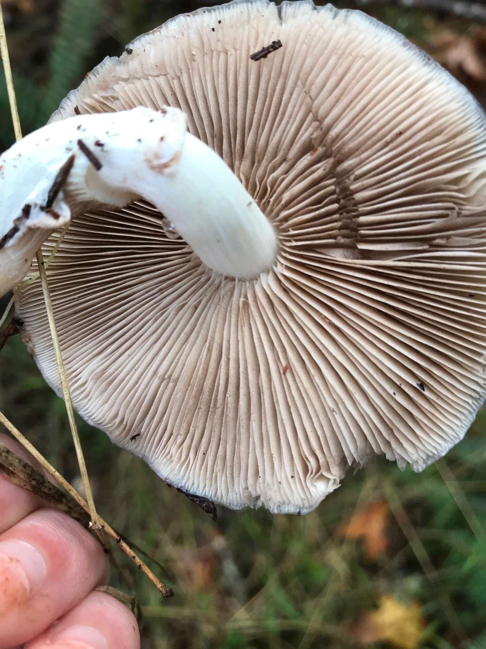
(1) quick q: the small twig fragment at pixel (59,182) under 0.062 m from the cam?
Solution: no
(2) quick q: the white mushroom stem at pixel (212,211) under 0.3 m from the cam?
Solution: yes
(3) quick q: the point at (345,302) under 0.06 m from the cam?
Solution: no
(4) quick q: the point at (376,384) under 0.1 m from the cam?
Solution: no
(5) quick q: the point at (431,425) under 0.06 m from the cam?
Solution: no
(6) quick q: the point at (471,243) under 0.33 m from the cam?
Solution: yes
